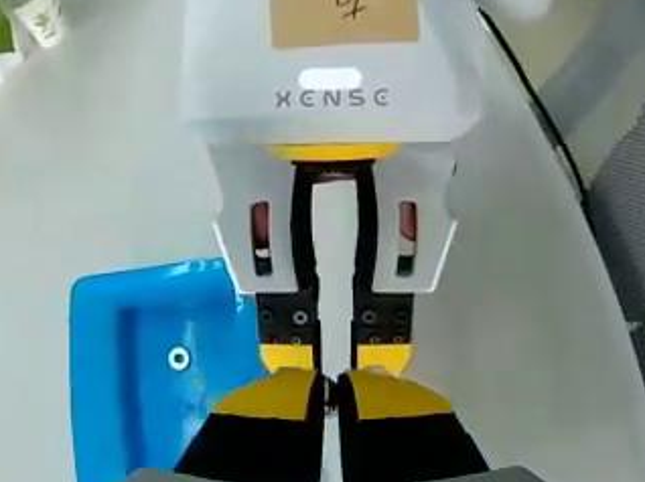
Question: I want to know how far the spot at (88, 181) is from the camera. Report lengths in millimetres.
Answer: It's roughly 346 millimetres from the lens.

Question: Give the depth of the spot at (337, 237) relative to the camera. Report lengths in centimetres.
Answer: The depth is 30.5 centimetres.

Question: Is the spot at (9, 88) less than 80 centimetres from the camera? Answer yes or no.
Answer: yes

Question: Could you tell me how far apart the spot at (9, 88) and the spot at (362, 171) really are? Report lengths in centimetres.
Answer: About 53.3 centimetres, straight-line.

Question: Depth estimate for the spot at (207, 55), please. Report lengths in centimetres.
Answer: Around 6.9 centimetres.

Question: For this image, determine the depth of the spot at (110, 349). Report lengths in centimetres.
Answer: It's about 26.7 centimetres away.

